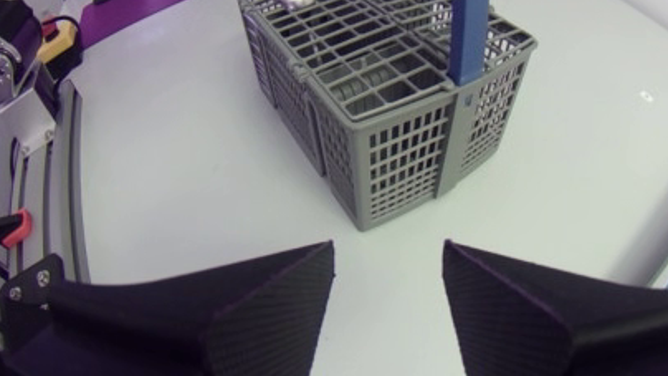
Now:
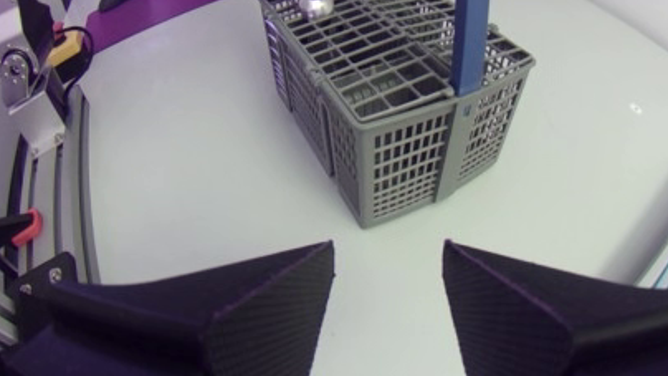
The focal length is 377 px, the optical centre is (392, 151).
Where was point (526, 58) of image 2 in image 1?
[527, 40]
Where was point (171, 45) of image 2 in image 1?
[164, 36]
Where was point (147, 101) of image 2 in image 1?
[140, 95]
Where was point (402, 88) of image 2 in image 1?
[396, 82]
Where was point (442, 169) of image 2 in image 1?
[443, 164]
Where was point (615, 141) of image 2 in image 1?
[626, 131]
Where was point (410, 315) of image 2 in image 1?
[410, 319]
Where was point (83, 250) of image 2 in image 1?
[72, 252]
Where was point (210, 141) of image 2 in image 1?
[202, 135]
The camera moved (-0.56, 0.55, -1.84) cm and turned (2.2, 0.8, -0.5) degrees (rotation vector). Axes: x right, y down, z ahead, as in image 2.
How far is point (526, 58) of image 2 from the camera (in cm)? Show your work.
In image 1: (527, 40)
Lens distortion: too large to triangulate
Depth ≈ 25.9 cm
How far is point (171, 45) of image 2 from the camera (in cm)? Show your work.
In image 1: (164, 36)
Lens distortion: too large to triangulate
Depth ≈ 48.3 cm
